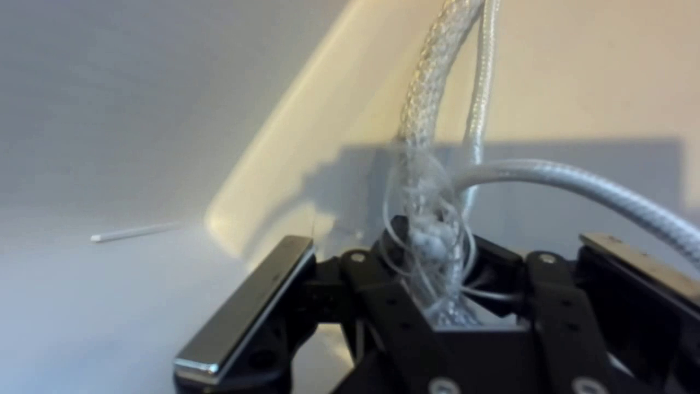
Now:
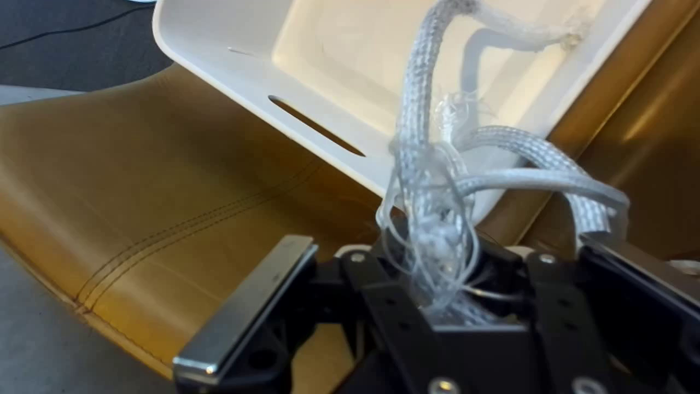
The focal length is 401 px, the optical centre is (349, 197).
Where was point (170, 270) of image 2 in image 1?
out of view
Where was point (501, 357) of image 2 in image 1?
on the gripper
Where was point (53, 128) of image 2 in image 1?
out of view
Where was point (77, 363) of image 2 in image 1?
out of view
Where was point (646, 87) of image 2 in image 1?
out of view
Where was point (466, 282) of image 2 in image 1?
moved
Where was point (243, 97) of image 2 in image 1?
out of view
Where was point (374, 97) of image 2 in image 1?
hidden
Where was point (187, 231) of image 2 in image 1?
out of view
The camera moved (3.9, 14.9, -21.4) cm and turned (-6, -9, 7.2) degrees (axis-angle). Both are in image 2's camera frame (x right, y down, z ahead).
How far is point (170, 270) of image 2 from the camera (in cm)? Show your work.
In image 1: out of view, so can't triangulate
Depth ≈ 23.7 cm
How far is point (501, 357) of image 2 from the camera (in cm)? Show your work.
In image 1: it moves with the camera, so can't triangulate
Depth ≈ 8.8 cm
